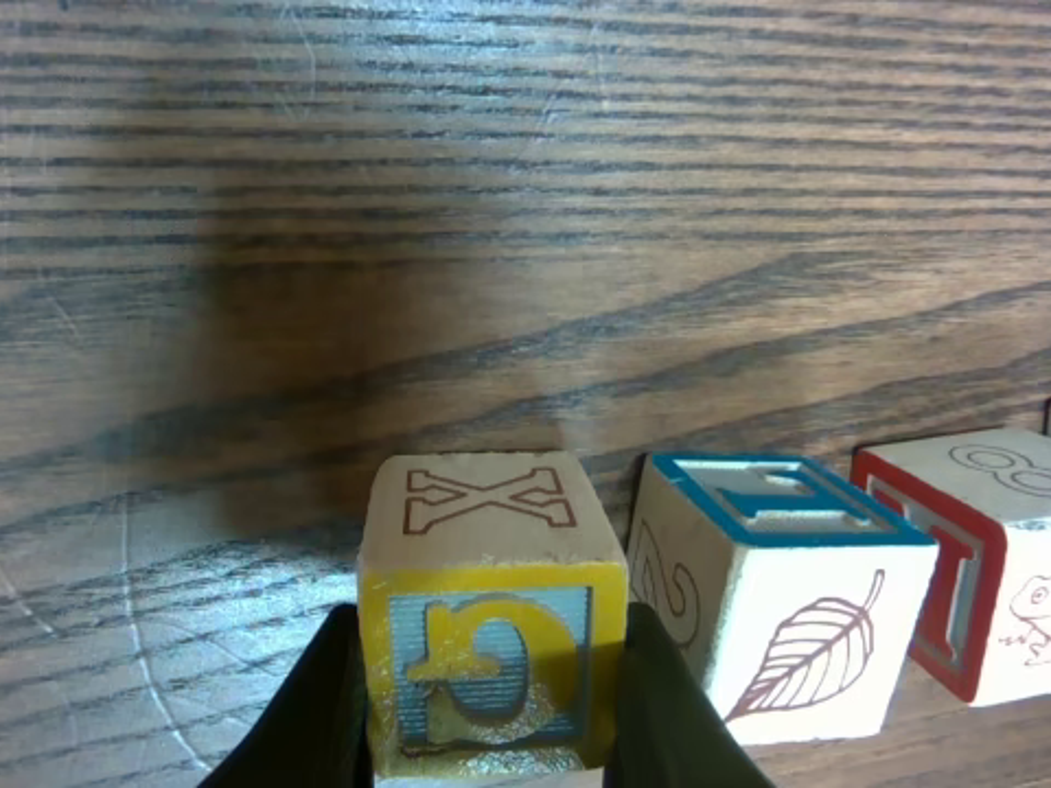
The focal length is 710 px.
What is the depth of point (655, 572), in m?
0.106
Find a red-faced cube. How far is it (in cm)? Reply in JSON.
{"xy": [1049, 598], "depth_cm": 9.5}
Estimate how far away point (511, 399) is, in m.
0.105
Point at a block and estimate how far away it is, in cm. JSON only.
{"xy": [780, 568], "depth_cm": 8.6}
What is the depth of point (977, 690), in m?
0.099
